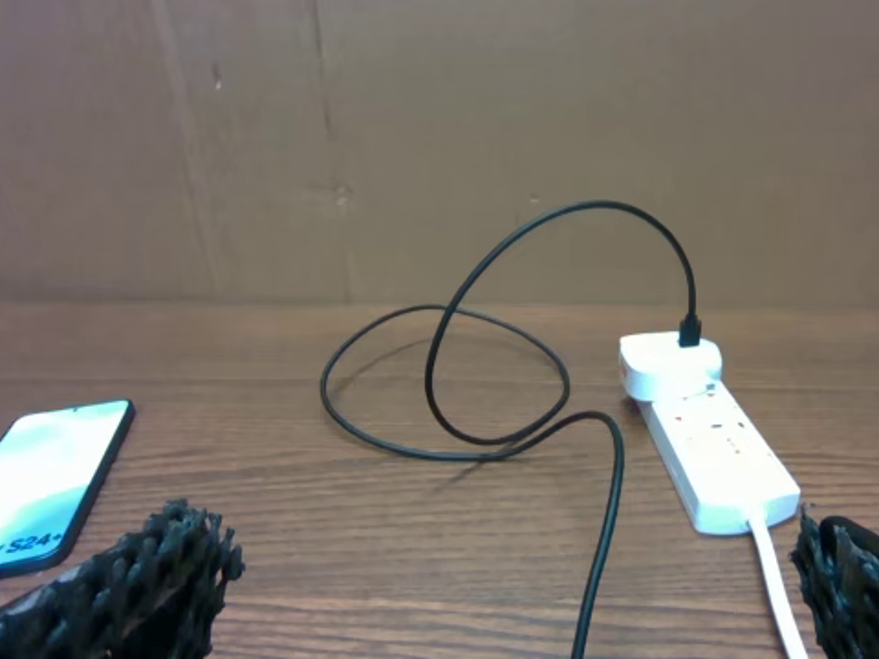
Query: 40 cm forward along the gripper axis — would that still leave it short of the phone? (yes/no)
Result: no
Query: How far must the arm move sideways so the gripper is aligned with the phone? In cm, please. Just the number. Use signs: + is right.
Result: -29
